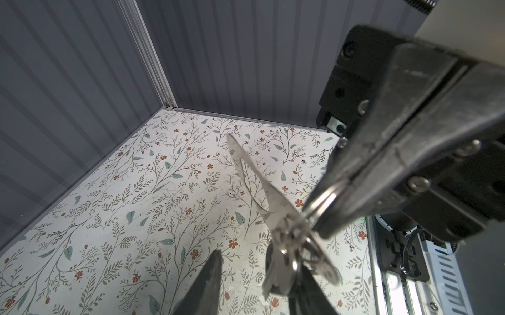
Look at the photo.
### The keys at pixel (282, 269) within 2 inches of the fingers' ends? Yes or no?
Yes

